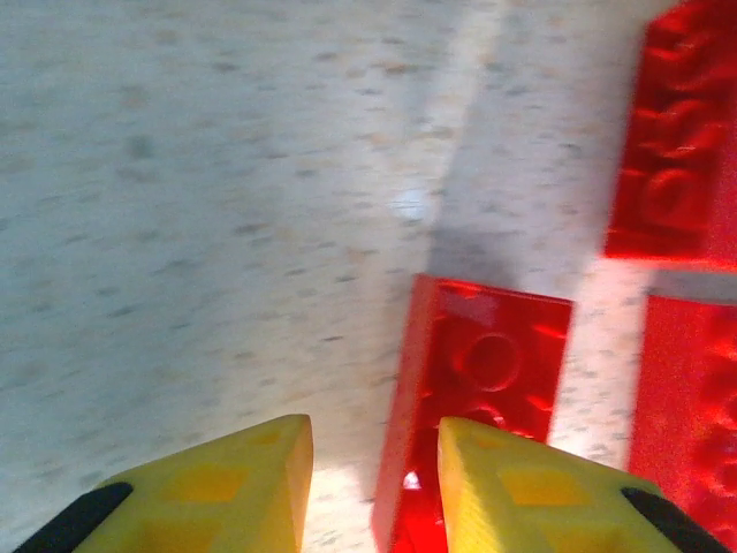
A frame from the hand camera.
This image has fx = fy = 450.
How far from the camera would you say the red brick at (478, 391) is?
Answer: 3.7 in.
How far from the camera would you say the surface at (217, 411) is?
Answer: 4.2 in.
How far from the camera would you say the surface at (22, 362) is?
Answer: 3.9 in.
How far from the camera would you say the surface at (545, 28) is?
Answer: 4.5 in.
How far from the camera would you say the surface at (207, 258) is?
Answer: 4.1 in.
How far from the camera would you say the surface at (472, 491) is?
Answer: 2.5 in.
